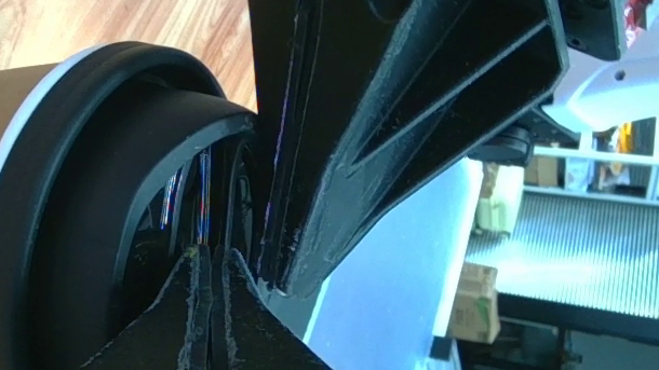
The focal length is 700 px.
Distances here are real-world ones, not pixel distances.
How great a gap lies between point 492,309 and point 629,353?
89.5 centimetres

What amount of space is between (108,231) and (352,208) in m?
0.06

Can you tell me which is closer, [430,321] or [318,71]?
[318,71]

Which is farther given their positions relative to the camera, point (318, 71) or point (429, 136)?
point (429, 136)

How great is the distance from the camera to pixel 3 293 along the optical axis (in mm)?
104

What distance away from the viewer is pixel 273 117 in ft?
0.47

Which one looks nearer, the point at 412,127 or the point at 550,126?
the point at 412,127

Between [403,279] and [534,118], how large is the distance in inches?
12.77

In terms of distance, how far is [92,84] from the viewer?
11.9 cm

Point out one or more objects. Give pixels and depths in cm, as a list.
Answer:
- black lid (72, 205): 11.1 cm

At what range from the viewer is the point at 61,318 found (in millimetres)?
109

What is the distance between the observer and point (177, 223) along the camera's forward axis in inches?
5.17

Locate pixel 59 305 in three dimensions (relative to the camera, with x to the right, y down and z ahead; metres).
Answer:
(-0.044, 0.020, 0.109)

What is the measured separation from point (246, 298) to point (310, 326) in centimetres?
39.4

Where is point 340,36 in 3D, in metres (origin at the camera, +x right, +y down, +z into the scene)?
(0.002, -0.026, 0.124)

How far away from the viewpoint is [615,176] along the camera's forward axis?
15.269 feet

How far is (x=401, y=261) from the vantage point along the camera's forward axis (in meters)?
0.71

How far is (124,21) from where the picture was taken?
10.93 inches
